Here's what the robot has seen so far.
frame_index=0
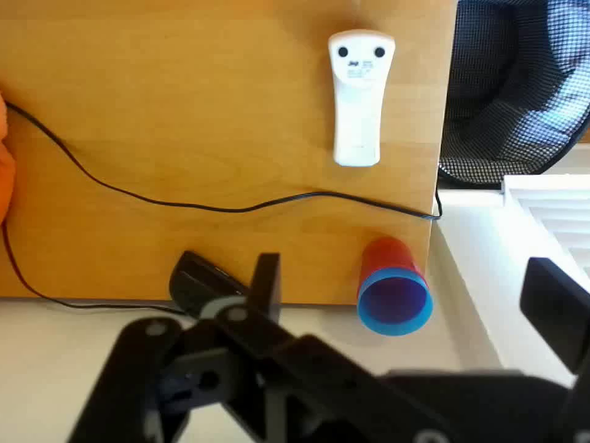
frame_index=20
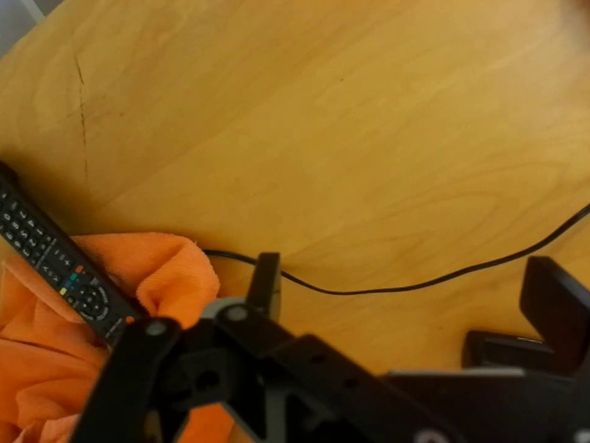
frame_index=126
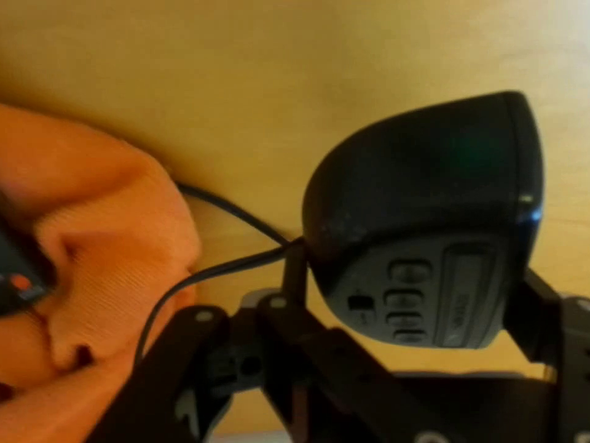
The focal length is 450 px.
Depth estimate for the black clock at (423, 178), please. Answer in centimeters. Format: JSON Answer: {"value_cm": 11.3}
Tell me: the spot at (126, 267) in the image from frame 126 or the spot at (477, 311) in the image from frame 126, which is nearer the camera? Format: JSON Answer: {"value": "spot at (477, 311) in the image from frame 126"}
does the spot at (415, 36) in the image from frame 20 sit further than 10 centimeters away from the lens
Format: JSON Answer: {"value": true}
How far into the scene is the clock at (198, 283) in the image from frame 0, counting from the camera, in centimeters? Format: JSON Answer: {"value_cm": 53.8}
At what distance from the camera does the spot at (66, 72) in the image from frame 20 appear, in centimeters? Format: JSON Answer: {"value_cm": 37.2}
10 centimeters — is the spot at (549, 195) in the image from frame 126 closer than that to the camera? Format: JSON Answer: {"value": false}
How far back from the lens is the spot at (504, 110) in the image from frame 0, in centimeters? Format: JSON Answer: {"value_cm": 100.7}
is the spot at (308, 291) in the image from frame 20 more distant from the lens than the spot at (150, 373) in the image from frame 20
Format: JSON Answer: {"value": true}
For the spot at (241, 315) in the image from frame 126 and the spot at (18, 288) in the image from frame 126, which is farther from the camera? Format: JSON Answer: {"value": "spot at (18, 288) in the image from frame 126"}
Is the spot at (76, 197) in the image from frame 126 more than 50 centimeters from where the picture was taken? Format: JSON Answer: {"value": false}
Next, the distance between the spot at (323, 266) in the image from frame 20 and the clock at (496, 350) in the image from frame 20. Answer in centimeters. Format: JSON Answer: {"value_cm": 16.2}
